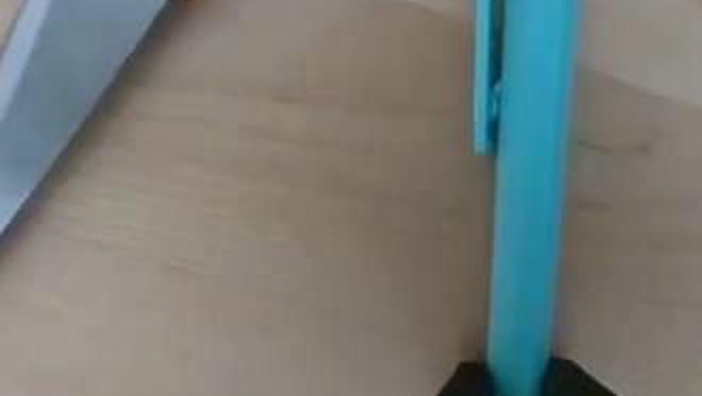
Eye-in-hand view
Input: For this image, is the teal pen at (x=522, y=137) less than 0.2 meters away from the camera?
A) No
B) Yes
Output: B
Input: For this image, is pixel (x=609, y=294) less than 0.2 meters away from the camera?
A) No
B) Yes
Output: B
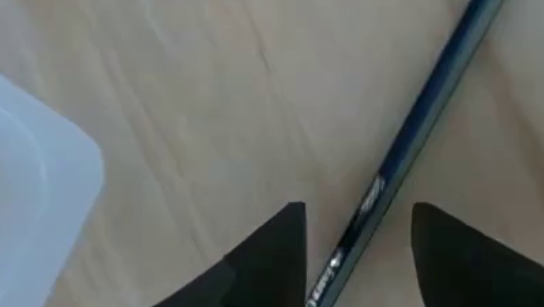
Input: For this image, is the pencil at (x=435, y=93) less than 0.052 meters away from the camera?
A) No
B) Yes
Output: A
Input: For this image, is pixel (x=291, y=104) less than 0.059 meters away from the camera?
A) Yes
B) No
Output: B
